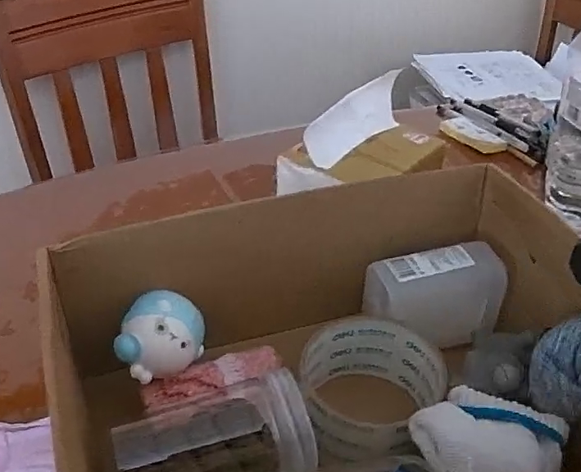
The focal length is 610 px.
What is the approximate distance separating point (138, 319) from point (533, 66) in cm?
116.5

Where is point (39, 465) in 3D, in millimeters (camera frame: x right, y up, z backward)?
(-143, -131, -313)

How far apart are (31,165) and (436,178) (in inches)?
32.24

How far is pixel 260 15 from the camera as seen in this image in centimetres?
115.1

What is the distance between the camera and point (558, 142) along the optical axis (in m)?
0.512

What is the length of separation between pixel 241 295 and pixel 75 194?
11.20 inches

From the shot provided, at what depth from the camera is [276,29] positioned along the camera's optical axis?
1.183m

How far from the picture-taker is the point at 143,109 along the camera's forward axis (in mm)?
1101

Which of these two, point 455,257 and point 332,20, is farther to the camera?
point 332,20

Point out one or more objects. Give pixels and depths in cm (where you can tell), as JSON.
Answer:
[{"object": "white sock", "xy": [483, 454], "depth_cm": 24.3}, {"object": "grey plastic bottle", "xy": [434, 289], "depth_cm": 36.1}, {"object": "clear jar", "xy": [215, 442]}, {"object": "blue knitted sock roll", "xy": [569, 365], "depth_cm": 29.4}, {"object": "tape roll", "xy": [374, 389], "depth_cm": 36.7}, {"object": "open cardboard box", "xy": [66, 396]}]

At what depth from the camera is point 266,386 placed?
0.274 m

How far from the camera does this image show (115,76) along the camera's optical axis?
3.409ft

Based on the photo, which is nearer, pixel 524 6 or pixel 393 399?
pixel 393 399

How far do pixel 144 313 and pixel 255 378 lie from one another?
0.073m

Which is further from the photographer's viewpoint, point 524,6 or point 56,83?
point 524,6

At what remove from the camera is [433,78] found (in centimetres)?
113.2

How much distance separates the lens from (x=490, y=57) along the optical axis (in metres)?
1.236

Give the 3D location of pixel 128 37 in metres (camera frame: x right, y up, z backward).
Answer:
(-0.271, 0.356, -1.009)
